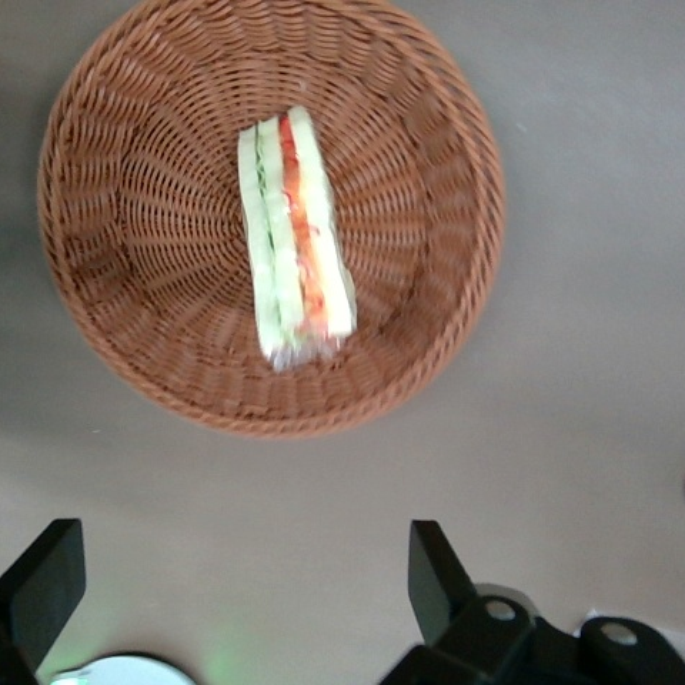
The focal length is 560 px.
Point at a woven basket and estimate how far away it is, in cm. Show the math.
Pixel: (137, 184)
Edges: (40, 218), (501, 218)
Apparent size = 501 - 40 = 461 px
Actual size ≈ 28.8 cm
Depth = focal length · actual size / apparent size = 560 · 28.8 / 461 = 35.0 cm
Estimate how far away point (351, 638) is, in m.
0.574
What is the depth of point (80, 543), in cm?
15.1
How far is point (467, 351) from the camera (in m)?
0.430
